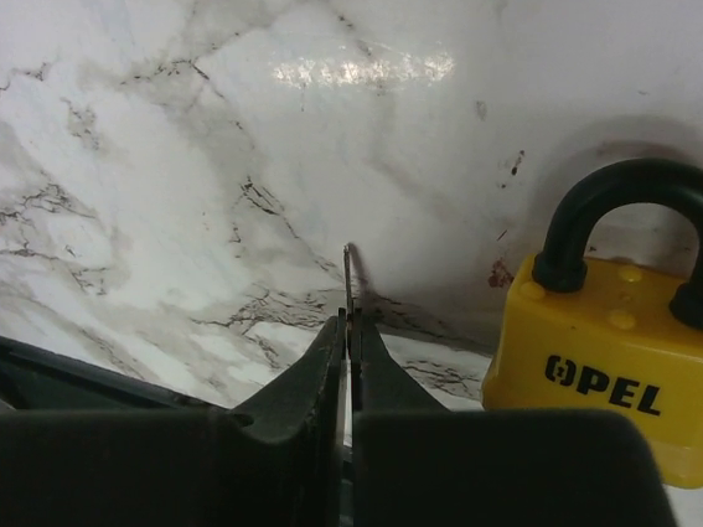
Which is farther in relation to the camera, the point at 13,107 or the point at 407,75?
the point at 13,107

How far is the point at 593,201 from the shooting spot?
0.086 meters

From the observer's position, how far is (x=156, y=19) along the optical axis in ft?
0.379

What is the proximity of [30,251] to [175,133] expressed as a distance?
0.408 ft

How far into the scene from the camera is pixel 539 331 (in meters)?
0.095

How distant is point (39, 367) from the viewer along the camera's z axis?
318 millimetres

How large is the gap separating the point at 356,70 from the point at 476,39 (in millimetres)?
26

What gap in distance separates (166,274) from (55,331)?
122 mm

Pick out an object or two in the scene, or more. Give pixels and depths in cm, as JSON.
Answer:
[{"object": "thin key", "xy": [347, 270], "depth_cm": 14.0}, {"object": "yellow padlock", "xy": [616, 366], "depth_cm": 8.9}]

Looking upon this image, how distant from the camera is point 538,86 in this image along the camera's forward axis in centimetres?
9.0

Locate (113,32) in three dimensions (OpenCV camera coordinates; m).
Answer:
(-0.060, -0.058, 0.123)

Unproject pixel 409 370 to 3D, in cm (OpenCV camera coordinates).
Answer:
(1.9, 3.5, 15.9)

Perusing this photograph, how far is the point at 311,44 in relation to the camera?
10.3cm

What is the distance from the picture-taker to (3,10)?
0.134m

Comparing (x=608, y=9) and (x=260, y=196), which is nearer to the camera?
(x=608, y=9)

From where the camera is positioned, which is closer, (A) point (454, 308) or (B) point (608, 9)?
(B) point (608, 9)

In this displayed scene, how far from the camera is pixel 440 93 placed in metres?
0.099

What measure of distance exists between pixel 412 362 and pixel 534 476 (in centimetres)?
12.7
